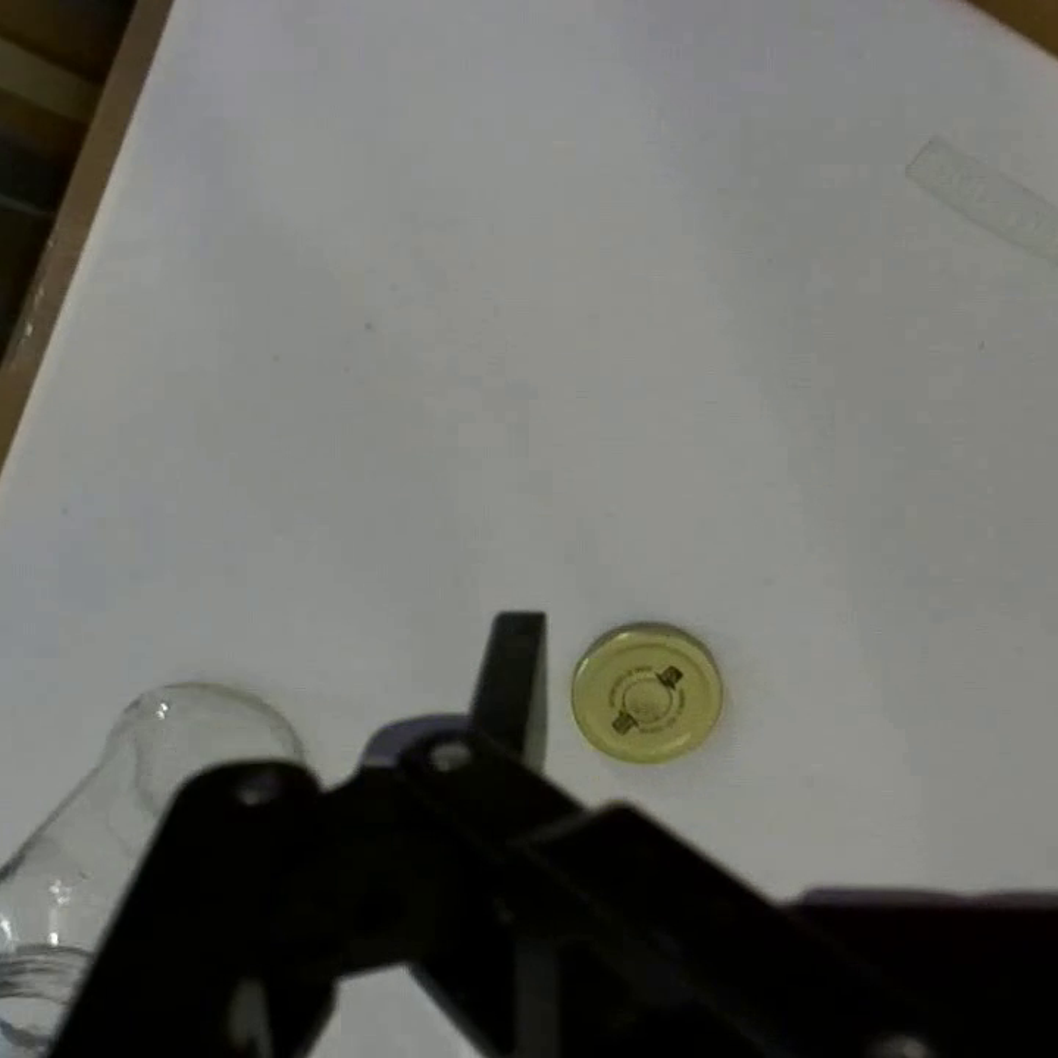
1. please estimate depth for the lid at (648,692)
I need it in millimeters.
463 mm
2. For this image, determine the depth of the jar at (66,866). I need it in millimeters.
339 mm
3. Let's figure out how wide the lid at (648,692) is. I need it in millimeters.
66 mm
